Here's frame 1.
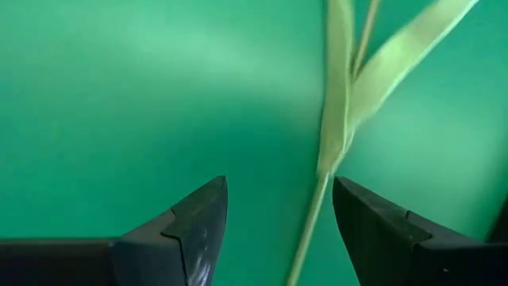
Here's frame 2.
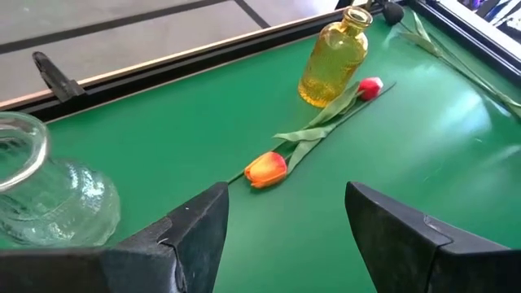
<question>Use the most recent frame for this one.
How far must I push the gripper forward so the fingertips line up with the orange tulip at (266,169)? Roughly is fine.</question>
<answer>Roughly 16 cm.</answer>
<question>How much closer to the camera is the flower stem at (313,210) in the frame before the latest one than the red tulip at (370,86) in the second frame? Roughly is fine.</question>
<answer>26 cm.</answer>
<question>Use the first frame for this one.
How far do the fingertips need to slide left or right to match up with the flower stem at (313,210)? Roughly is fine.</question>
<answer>2 cm to the right.</answer>
